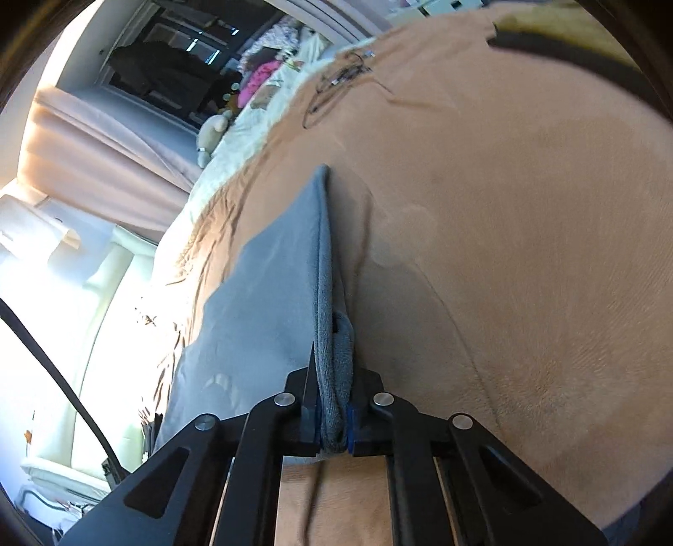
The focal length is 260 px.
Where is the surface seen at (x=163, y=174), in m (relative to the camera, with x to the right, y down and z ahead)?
(-1.050, -0.676, 1.287)

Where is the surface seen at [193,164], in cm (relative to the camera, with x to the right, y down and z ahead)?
(-85.3, -72.6, 132.8)

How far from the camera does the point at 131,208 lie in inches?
54.08

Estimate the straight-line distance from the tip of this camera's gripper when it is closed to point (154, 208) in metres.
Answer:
1.885

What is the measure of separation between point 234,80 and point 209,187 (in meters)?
1.279

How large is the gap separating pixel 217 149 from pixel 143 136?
0.498m

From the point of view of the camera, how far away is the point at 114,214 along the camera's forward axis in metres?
1.339

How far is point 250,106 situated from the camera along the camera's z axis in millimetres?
1256

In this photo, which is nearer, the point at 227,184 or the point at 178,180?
the point at 227,184

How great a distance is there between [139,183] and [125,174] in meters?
0.127

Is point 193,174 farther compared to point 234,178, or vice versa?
point 193,174

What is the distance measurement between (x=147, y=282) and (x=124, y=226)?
0.548 meters

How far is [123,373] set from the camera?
3.000 feet

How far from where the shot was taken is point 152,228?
1511 millimetres

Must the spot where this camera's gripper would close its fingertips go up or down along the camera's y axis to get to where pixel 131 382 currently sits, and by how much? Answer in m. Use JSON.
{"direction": "down", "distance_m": 0.420}

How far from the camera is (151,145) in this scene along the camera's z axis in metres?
1.129

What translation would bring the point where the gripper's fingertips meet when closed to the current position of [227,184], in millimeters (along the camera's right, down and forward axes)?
(-418, -429, 798)

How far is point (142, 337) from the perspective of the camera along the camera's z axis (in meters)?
0.934

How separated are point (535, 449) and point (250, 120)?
1.704 meters

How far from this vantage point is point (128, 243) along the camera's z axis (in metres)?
1.418

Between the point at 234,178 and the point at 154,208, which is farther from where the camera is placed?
the point at 154,208

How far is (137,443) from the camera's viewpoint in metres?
0.738

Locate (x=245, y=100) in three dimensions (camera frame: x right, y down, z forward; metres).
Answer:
(-0.574, -1.181, 1.335)

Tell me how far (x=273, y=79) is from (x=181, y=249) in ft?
3.593
